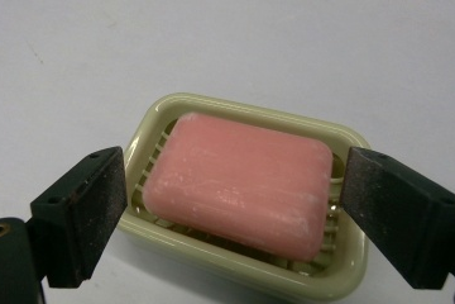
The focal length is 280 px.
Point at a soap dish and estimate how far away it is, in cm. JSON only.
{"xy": [324, 279], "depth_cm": 10.7}
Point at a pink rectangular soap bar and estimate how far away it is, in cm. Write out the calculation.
Location: (238, 184)
Edges: (155, 162), (326, 205)
Size in the image = √((326 - 155)² + (205 - 162)²) = 176 px
Actual size ≈ 7.6 cm
Depth = focal length · actual size / size in the image = 280 · 7.6 / 176 = 12.1 cm
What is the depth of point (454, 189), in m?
0.151
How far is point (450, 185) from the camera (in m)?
0.152
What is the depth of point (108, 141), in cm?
19.0
